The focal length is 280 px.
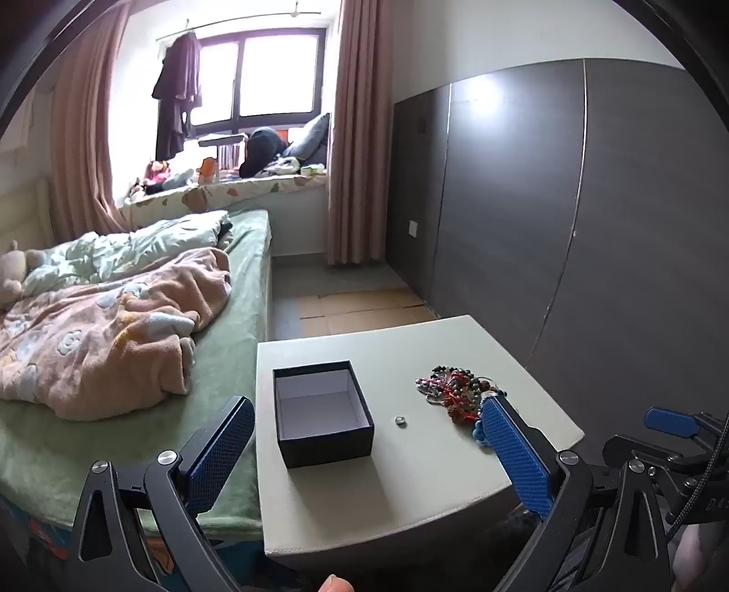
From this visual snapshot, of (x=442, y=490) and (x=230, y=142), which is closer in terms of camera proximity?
(x=442, y=490)

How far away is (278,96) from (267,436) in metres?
2.859

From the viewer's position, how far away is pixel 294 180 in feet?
5.349

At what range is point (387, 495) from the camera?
260 mm

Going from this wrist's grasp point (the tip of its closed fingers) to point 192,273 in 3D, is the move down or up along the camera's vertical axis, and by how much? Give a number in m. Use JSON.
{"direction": "up", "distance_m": 0.133}

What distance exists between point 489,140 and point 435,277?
29.12 inches

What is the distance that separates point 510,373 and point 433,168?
1.178 meters

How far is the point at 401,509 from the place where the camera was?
0.799 feet

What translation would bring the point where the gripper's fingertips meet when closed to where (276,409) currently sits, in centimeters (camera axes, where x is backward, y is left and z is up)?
(-16.4, 10.2, -7.0)

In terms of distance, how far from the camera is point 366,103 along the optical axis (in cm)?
135.1

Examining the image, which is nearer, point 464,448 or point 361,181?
point 464,448

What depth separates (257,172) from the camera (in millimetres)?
1713

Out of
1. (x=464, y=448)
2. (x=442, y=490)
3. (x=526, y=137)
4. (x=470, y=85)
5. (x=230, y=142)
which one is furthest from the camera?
(x=230, y=142)

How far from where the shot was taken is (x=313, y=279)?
1.770 meters

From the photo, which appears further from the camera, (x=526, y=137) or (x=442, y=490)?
(x=526, y=137)

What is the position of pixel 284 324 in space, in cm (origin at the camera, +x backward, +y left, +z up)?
(-132.6, 39.8, -4.0)

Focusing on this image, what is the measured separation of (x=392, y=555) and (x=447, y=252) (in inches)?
47.75

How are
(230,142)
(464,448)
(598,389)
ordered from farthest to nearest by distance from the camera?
(230,142), (598,389), (464,448)

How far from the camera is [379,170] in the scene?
5.342 ft

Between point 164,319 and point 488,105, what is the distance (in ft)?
3.925

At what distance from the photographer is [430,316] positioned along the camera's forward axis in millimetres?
1431

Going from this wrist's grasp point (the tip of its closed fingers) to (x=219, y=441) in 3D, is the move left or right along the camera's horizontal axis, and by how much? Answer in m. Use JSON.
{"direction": "left", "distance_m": 0.047}

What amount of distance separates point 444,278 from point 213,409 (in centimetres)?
118.0

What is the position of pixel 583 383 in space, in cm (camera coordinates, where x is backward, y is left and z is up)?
(-60.2, -61.2, -18.9)

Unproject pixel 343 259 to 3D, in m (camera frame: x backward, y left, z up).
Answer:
(-1.859, 0.159, 0.386)

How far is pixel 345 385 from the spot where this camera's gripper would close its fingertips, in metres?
0.267

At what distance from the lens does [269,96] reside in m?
1.928
